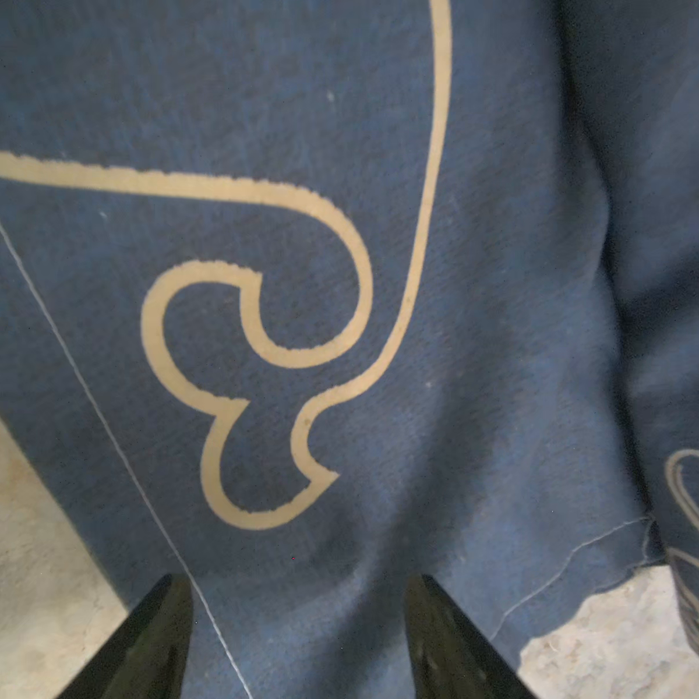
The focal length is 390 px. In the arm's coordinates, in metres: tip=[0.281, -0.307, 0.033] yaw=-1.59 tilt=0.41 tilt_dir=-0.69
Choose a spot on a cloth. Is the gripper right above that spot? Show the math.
Cloth: pixel (387, 289)
Spot straight below the gripper: (292, 537)
Offset right in the picture ≈ 0.025 m
Offset up in the picture ≈ 0.064 m
Picture right, in the arm's axes = (cos(yaw), sin(yaw)) = (cos(-1.59), sin(-1.59)) = (-0.019, -1.000)
Picture up, in the arm's axes = (-sin(yaw), cos(yaw)) = (1.000, -0.019)
Move = offset right × picture right + offset up × picture up = 0.025 × (-0.019, -1.000) + 0.064 × (1.000, -0.019) = (0.064, -0.026) m
New position = tip + move = (0.281, -0.307) + (0.064, -0.026) = (0.345, -0.333) m
Distance to move = √(0.064² + (-0.026)²) = 0.069 m
Lined up (within 0.02 m)? 0.069 ≥ 0.02, so no
